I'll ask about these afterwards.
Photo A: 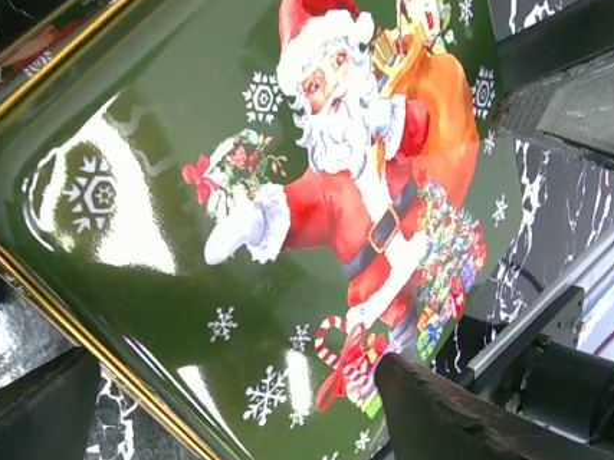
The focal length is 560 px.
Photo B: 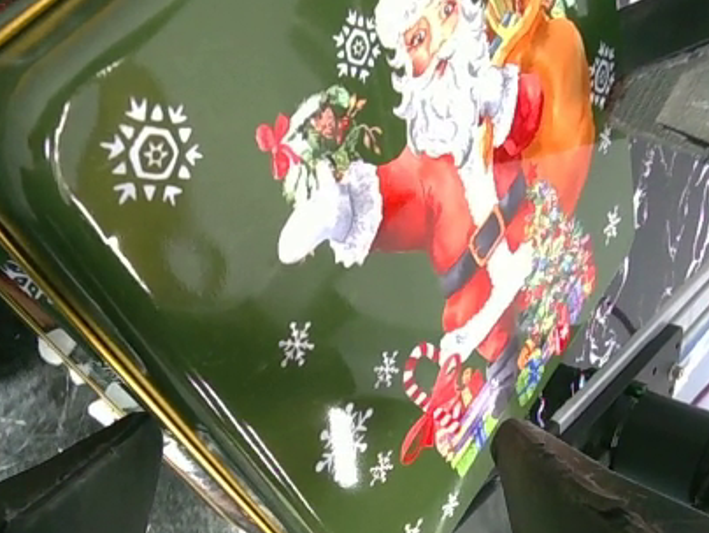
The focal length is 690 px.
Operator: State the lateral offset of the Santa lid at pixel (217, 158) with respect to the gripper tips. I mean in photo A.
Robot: Roughly 0.4 cm to the left.
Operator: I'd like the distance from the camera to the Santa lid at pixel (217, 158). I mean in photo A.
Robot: 12.2 cm.
